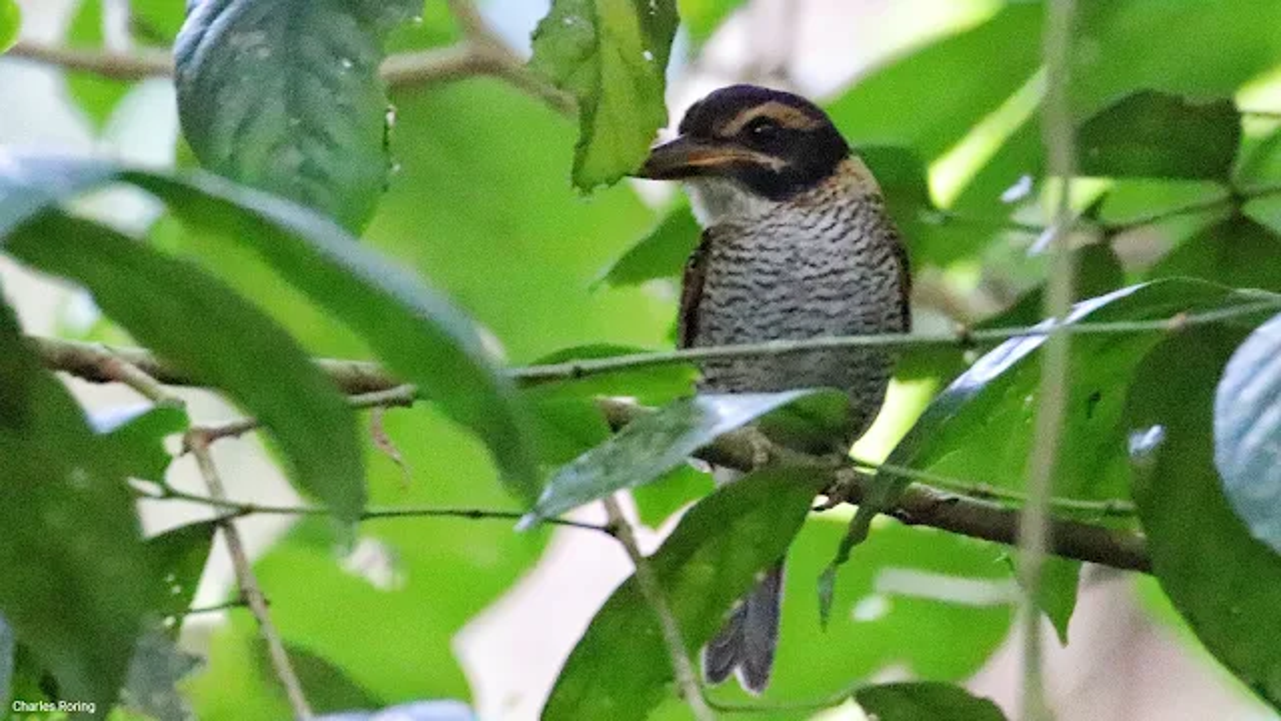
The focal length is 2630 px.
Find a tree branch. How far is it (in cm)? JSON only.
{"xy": [721, 447], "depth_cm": 78.5}
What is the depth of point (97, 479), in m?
0.588
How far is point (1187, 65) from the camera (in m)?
1.023
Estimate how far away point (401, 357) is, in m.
0.539
